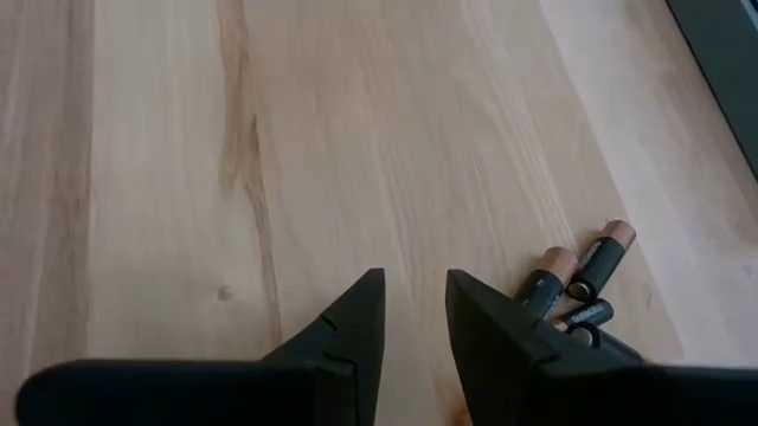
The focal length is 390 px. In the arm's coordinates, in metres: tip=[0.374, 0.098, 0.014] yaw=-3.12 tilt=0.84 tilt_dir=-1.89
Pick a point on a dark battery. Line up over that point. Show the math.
Dark battery: pixel (606, 252)
Where the gripper would land: (388, 297)
Gap right in the image ≈ 0.102 m
Gap up in the image ≈ 0.025 m
Image right, in the arm's axes = (cos(yaw), sin(yaw)) = (cos(-3.12), sin(-3.12)) = (-1.000, -0.022)
Image up, in the arm's axes = (-sin(yaw), cos(yaw)) = (0.022, -1.000)
Move = gap right × image right + gap up × image up = 0.102 × (-1.000, -0.022) + 0.025 × (0.022, -1.000) = (-0.101, -0.027) m
New position = tip + move = (0.374, 0.098) + (-0.101, -0.027) = (0.273, 0.071) m
Length of the move = √((-0.101)² + (-0.027)²) = 0.105 m
Already lined up (within 0.02 m)? 0.105 ≥ 0.02, so no
